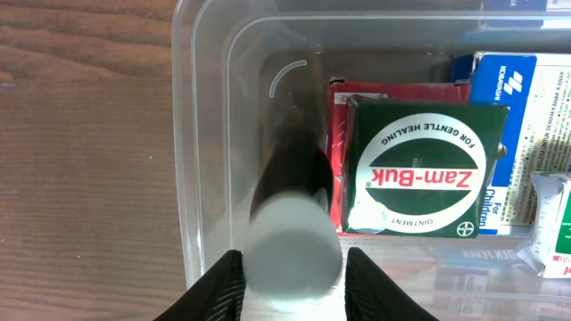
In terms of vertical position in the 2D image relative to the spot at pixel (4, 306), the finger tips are further up.
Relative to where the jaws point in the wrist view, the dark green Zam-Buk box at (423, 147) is 2.5 centimetres up.
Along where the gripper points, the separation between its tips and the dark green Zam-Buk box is 3.9 centimetres.
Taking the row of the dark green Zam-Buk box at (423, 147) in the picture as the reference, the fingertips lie below it.
